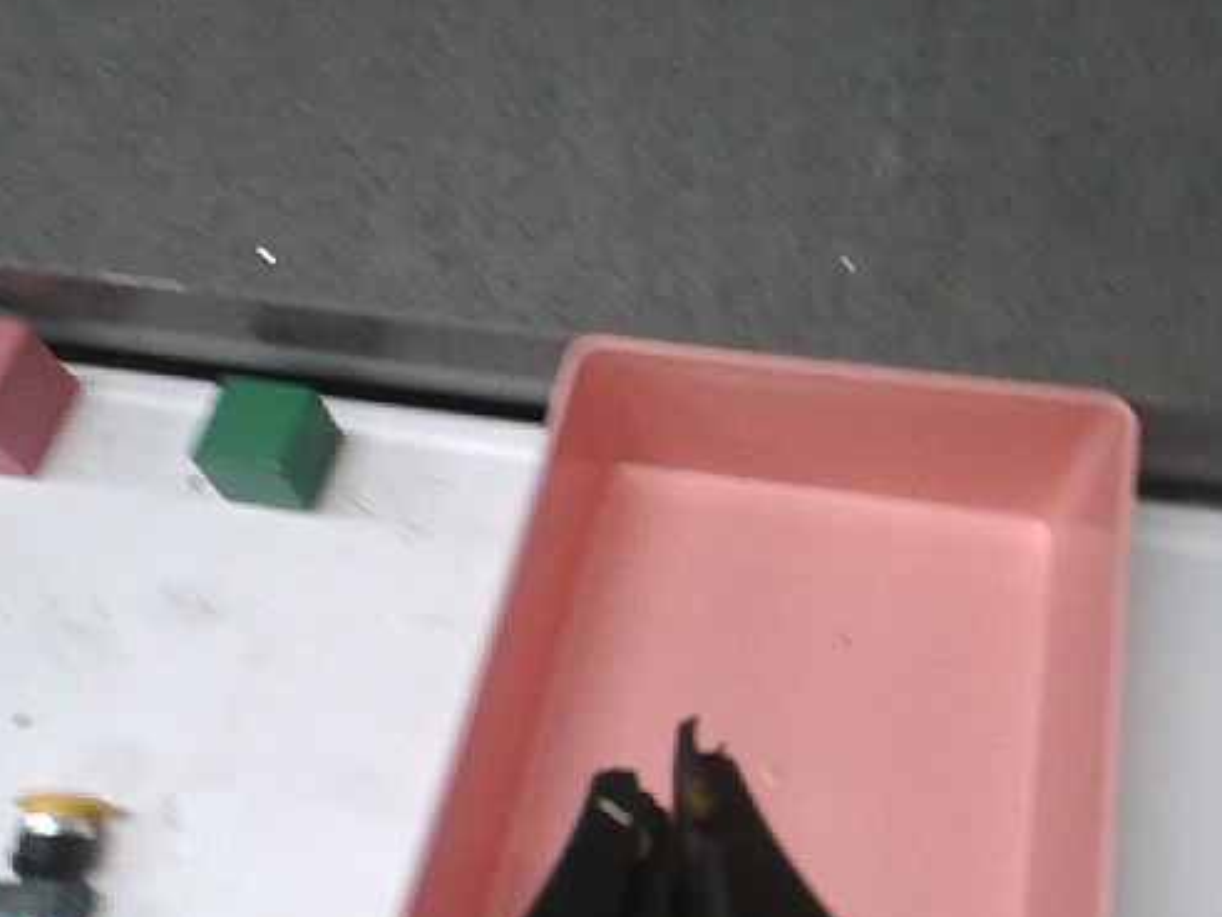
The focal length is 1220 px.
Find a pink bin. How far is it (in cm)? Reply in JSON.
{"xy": [860, 567], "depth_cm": 58.3}
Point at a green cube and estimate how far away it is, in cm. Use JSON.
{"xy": [269, 443], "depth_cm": 58.4}
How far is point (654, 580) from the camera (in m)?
0.585
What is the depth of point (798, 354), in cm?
53.4
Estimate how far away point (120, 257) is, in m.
0.584
